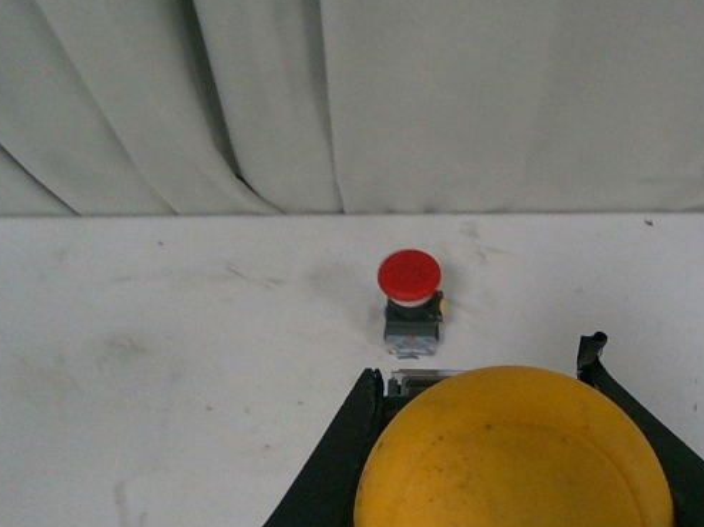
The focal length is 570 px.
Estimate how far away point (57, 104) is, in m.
0.367
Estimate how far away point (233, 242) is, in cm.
46.5
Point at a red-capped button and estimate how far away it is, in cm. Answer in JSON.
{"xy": [409, 271], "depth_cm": 34.7}
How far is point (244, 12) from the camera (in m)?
0.305
